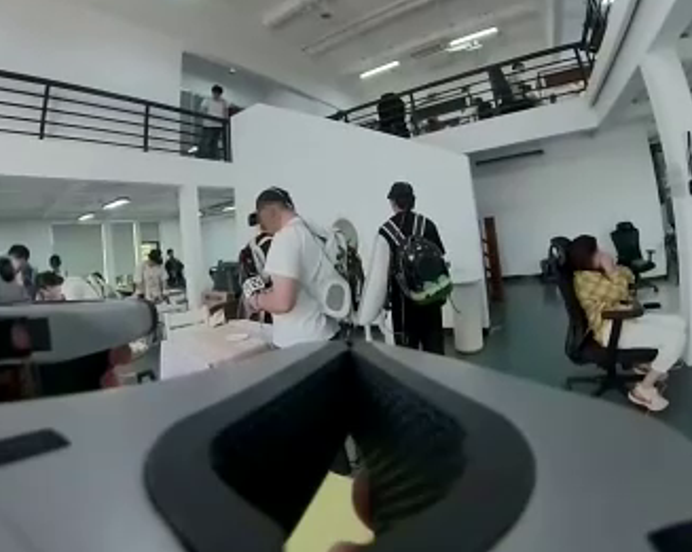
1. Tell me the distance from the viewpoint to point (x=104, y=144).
Depth: 360.6 centimeters.
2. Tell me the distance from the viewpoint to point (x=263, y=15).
Depth: 544.9 centimeters.
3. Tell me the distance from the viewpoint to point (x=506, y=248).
Depth: 563.4 centimeters.
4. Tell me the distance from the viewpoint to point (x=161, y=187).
Depth: 465.2 centimeters.
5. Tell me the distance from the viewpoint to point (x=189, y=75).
Depth: 590.2 centimeters.
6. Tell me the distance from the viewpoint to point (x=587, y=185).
Depth: 459.6 centimeters.
